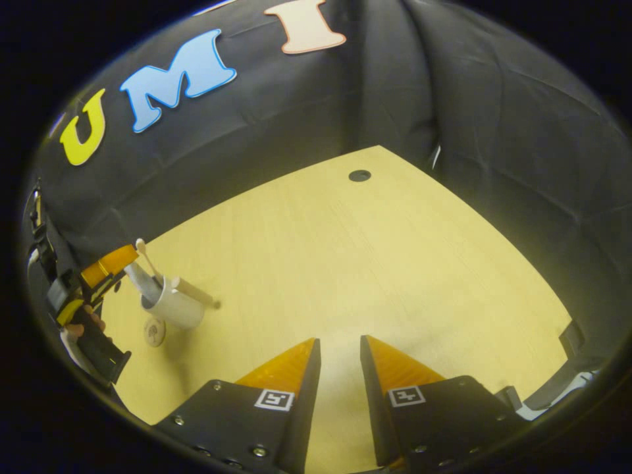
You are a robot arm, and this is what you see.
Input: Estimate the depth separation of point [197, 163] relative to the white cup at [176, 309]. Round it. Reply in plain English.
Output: Around 10 inches deeper.
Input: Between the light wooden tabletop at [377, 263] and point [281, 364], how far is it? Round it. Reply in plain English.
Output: About 10 inches apart.
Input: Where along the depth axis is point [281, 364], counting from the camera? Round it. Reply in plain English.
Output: About 4 inches.
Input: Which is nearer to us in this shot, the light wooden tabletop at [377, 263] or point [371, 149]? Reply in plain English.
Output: It looks like the light wooden tabletop at [377, 263] is nearer.
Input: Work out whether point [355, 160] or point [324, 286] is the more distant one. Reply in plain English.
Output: Point [355, 160] is further away.
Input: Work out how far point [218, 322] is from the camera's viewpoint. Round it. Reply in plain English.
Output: Roughly 12 inches from the viewpoint.
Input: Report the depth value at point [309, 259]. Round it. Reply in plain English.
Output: It's about 14 inches away.
